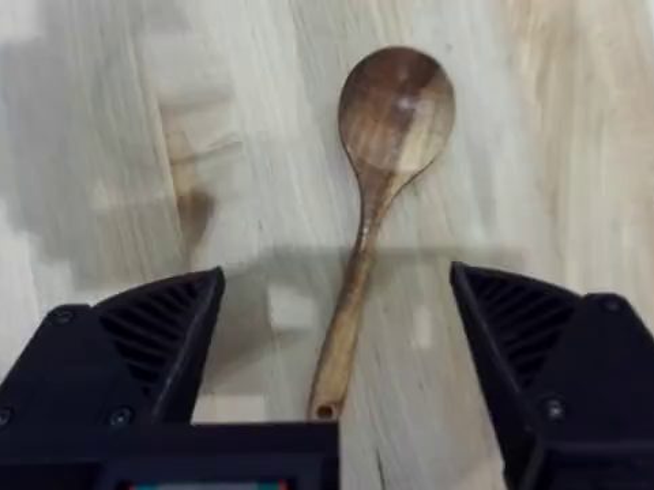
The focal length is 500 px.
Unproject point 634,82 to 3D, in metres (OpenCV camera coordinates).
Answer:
(0.198, -0.105, 0.317)

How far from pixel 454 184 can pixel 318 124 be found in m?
0.093

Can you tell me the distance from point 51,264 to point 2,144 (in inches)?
3.11

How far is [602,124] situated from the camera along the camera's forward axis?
0.316m

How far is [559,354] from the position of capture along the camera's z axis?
5.66 inches

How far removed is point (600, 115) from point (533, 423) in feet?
0.857

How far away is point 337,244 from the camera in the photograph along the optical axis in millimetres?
308

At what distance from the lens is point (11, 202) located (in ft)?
0.992

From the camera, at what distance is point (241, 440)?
0.110m

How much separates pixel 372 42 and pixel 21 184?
0.233 meters

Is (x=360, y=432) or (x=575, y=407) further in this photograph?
(x=360, y=432)

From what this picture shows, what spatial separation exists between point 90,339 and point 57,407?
0.090 feet

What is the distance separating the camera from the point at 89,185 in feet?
0.999

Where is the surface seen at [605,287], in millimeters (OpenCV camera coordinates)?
(175, 27, 312)

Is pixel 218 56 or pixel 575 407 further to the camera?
pixel 218 56

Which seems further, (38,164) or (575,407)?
(38,164)

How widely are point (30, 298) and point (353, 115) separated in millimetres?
223

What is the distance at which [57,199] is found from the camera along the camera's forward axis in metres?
0.303

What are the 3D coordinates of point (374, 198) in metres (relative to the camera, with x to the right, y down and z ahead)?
(0.029, -0.029, 0.303)

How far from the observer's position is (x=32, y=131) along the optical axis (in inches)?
11.97

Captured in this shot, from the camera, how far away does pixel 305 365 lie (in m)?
0.305
